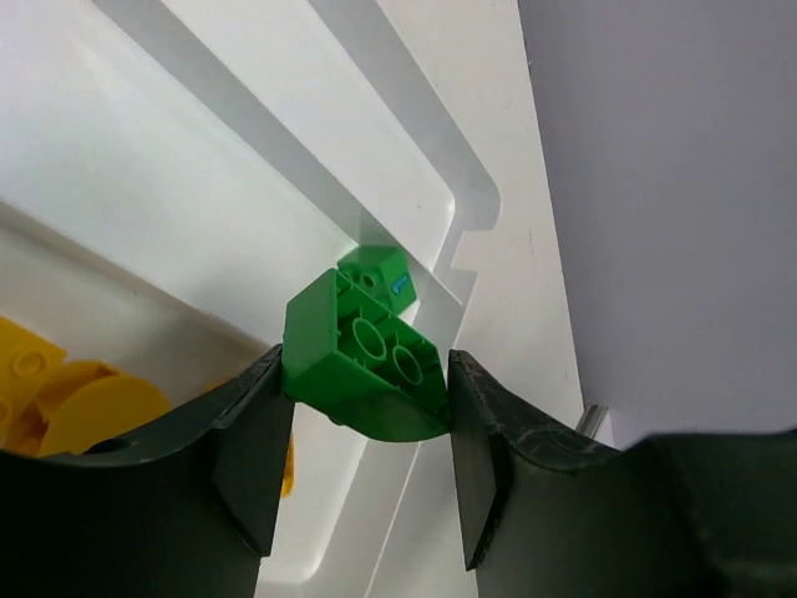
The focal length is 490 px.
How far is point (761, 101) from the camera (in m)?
0.385
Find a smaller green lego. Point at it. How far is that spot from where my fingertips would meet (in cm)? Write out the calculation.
Where the fingertips would meet: at (371, 358), depth: about 14.9 cm
Smaller green lego: at (377, 268), depth: about 24.6 cm
Ahead = object depth - fingertip depth = 24.6 - 14.9 = 9.7 cm
Right of the fingertips: about 0.0 cm
Down from the fingertips: about -3.4 cm
Straight-line distance = sqrt(ahead^2 + right^2 + down^2) = sqrt(9.7^2 + 0.0^2 + (-3.4)^2) = 10.3 cm
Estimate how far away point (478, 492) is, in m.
0.088
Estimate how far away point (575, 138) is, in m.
0.478
